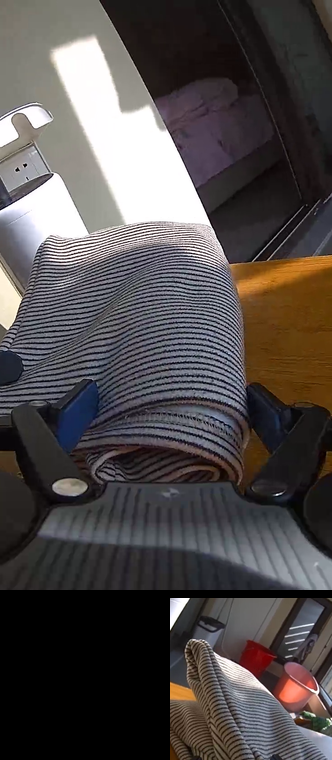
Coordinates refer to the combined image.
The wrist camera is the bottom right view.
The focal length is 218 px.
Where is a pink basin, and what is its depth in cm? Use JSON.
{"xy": [295, 688], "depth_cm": 182.4}
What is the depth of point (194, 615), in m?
1.951
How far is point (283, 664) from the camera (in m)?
2.261
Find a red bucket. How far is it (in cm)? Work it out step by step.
Position in the image: (257, 659)
Opposite edges: (243, 649), (267, 667)
Size in pixels = sqrt((267 - 243)**2 + (667 - 649)**2) = 30 px
Real size ~ 28.4 cm
Distance = focal length * real size / size in pixels = 218 * 28.4 / 30 = 206.4 cm
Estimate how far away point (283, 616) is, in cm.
207.2
